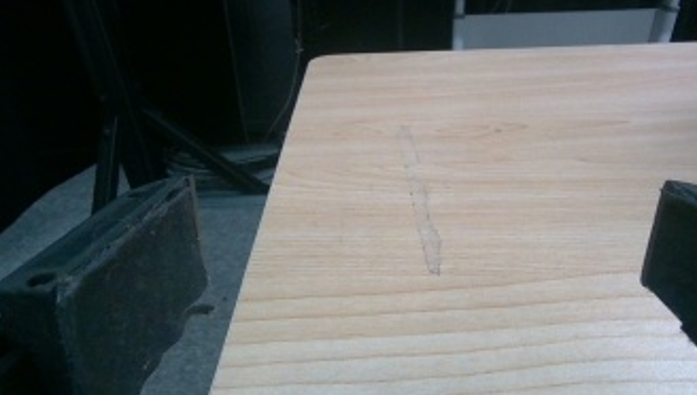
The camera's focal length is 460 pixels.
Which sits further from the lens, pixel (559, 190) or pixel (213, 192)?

pixel (213, 192)

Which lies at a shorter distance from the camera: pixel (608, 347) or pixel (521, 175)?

pixel (608, 347)

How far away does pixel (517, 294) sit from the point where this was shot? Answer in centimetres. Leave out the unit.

18.1

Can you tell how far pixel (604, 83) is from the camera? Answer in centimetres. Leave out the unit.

36.7

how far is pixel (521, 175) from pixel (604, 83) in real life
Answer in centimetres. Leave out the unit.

18.0

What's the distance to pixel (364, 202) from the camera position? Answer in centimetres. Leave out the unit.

24.4

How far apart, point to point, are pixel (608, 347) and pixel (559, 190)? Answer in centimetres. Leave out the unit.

10.3

